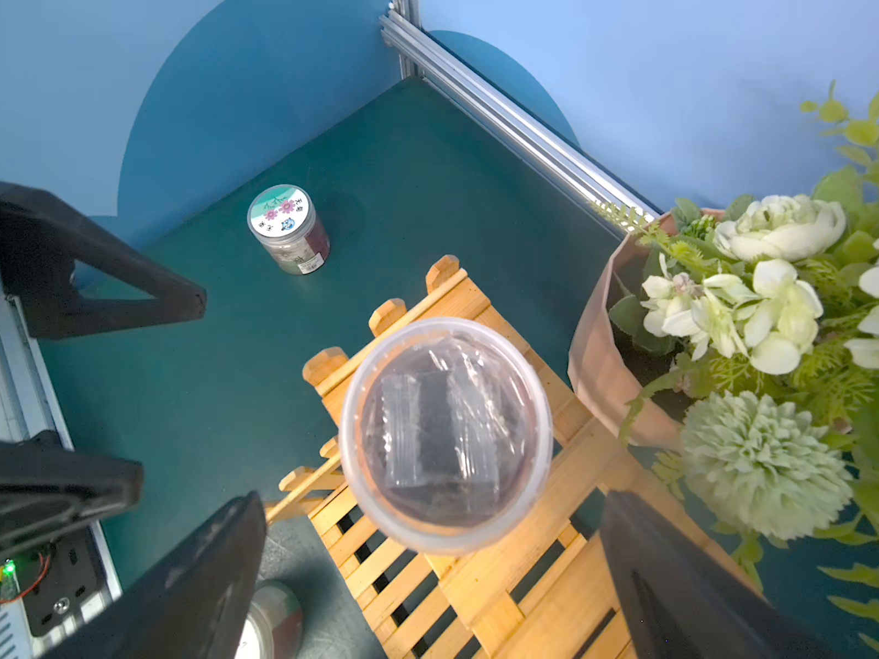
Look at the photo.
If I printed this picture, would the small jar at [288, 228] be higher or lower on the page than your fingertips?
Higher.

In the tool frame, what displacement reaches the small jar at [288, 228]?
181 mm left / 35 mm down / 397 mm forward.

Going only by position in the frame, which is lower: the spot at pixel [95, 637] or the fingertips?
The spot at pixel [95, 637].

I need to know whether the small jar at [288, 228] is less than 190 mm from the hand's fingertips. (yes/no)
No.

